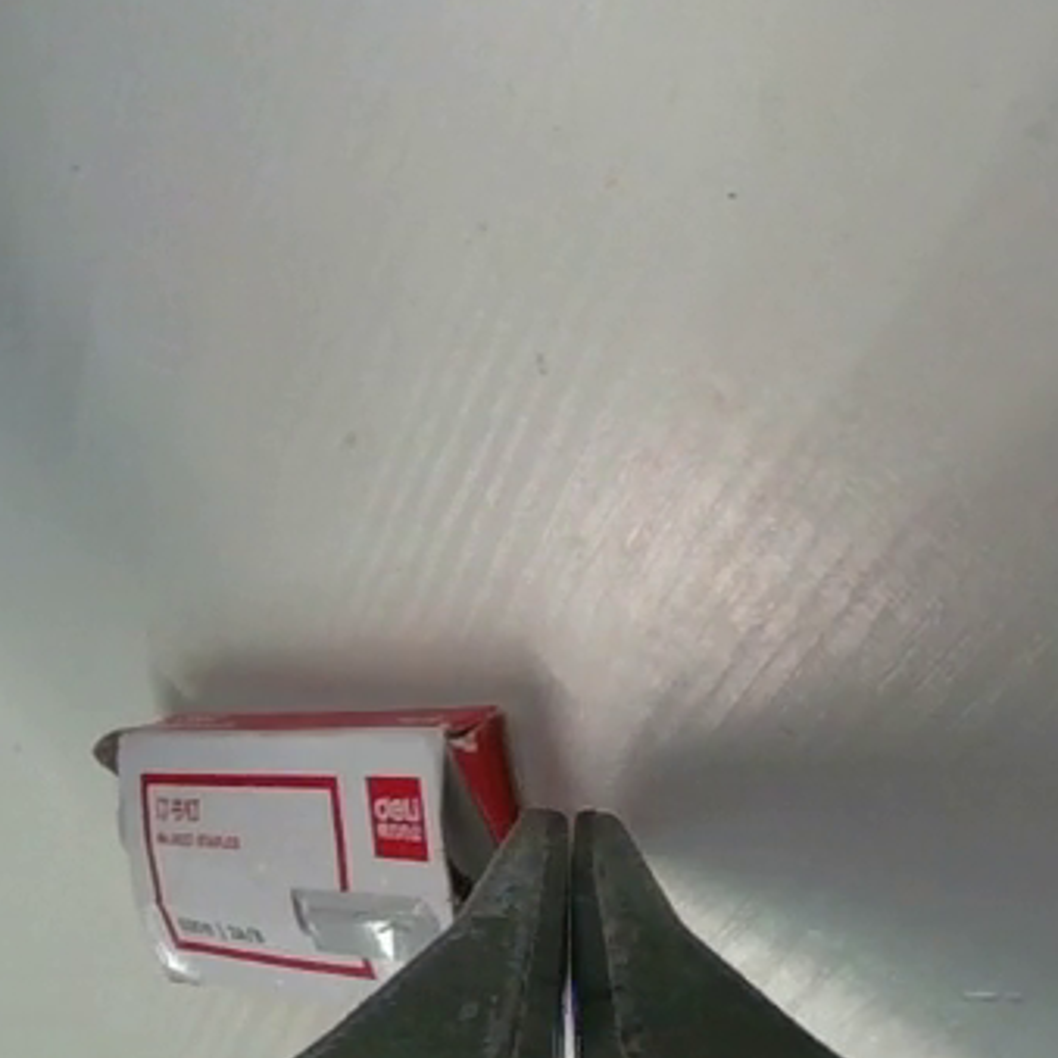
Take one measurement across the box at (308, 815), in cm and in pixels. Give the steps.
Real size ≈ 3.6 cm
Opposite edges: (305, 712), (314, 992)
Size in the image = √((314 − 305)² + (992 − 712)²) = 280 px
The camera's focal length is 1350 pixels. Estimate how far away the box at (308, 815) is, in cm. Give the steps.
Depth = focal length × real size ÷ size in the image = 1350 × 3.6 ÷ 280 = 17.4 cm
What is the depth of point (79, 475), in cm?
20.4
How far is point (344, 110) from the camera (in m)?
0.149
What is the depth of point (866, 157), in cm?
11.3
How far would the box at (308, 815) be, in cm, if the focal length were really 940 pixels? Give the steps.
Depth = focal length × real size ÷ size in the image = 940 × 3.6 ÷ 280 = 12.1 cm
